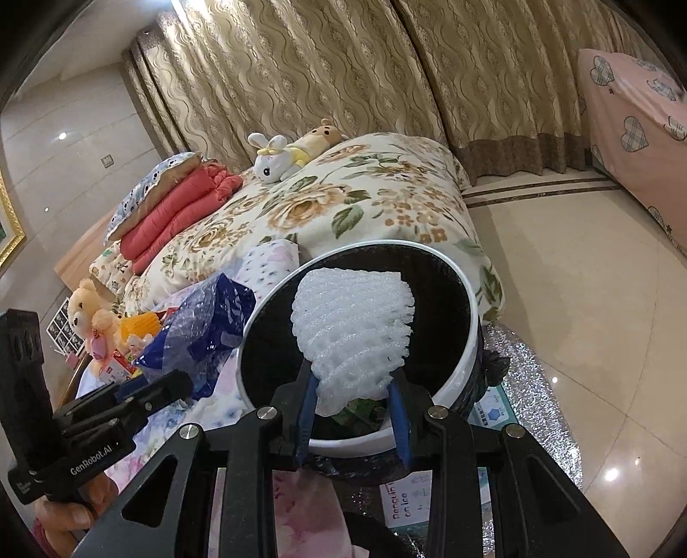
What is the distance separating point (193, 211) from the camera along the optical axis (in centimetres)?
85.1

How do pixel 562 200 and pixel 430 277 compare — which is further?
pixel 562 200

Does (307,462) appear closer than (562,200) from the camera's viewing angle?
Yes

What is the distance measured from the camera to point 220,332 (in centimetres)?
16.7

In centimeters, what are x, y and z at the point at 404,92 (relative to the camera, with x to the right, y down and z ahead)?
(28.9, -106.6, 106.5)

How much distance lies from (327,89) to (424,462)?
156.8 cm

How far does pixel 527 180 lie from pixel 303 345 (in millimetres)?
1637

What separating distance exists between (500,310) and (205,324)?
0.482 metres

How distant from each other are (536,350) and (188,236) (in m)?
1.132

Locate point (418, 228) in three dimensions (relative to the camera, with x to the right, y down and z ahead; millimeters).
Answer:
(111, -106, 405)

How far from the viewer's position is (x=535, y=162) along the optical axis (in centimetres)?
110.6

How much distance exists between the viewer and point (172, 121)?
1250 millimetres

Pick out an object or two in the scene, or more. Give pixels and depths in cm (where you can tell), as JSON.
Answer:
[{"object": "white foam net", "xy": [352, 326]}, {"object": "bin", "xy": [466, 344]}, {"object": "plush rabbit", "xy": [275, 163], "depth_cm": 74.8}]

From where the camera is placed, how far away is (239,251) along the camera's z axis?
54.7 cm

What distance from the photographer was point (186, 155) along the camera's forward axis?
0.764 meters

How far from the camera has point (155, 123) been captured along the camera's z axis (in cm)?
123.8

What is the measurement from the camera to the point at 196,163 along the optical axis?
0.815m

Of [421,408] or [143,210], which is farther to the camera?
[143,210]
